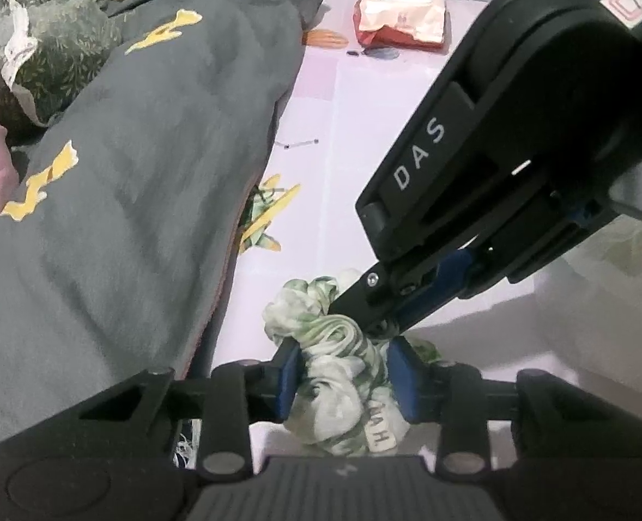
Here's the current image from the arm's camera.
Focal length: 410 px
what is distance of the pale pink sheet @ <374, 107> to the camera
351 mm.
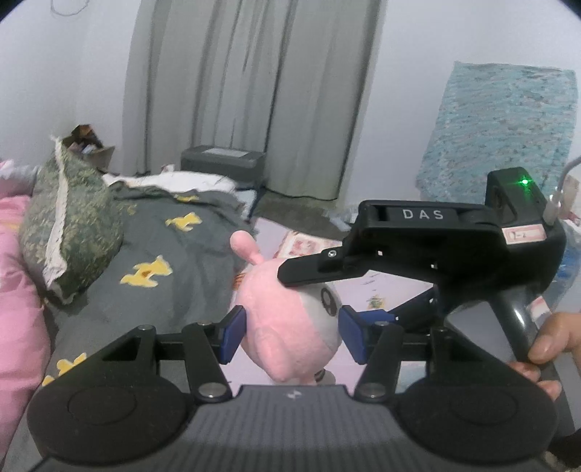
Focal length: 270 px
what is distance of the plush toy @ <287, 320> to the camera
144 mm.
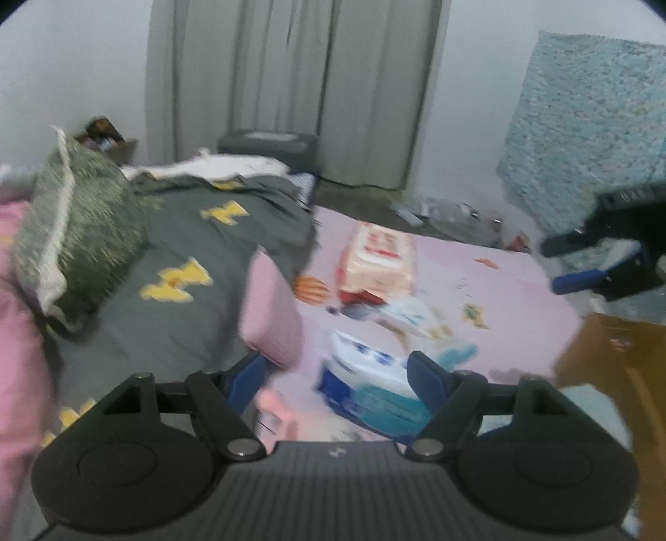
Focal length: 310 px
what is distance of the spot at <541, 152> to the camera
1349 mm.
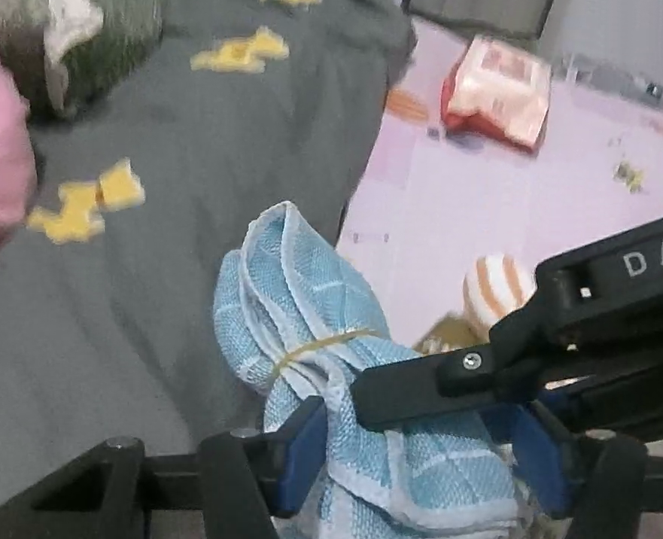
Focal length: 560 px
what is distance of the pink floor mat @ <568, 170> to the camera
557 mm.
